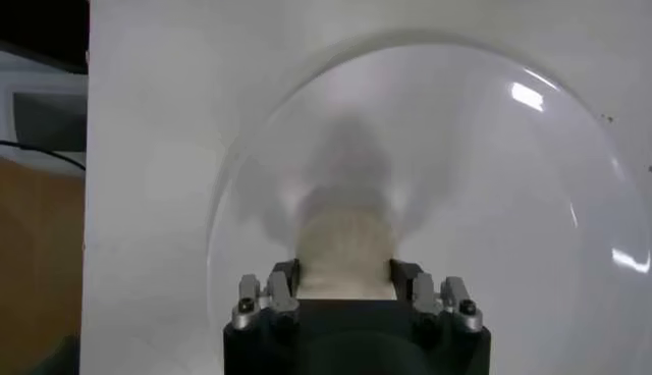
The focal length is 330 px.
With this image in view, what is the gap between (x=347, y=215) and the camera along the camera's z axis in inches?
9.46

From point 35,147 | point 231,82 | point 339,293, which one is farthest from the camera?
point 35,147

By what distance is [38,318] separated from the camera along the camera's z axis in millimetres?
861

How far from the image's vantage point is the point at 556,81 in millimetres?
260

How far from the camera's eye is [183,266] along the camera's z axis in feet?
0.798

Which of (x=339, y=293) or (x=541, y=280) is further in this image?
(x=541, y=280)

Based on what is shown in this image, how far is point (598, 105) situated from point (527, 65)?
0.220ft

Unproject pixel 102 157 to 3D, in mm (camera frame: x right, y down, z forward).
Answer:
(-164, -23, 238)

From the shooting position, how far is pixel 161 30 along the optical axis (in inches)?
9.44

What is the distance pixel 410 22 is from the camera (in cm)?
25.0

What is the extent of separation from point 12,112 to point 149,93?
73.3 centimetres

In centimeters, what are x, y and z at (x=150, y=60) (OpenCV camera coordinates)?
(-13.0, -9.3, 24.0)

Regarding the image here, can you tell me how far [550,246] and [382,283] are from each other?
5.59 inches

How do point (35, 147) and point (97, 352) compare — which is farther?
point (35, 147)

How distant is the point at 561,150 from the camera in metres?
0.249

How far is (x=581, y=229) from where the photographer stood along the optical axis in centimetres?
25.6

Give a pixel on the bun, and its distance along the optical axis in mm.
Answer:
(344, 239), 230 mm

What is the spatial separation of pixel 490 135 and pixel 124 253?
0.929ft
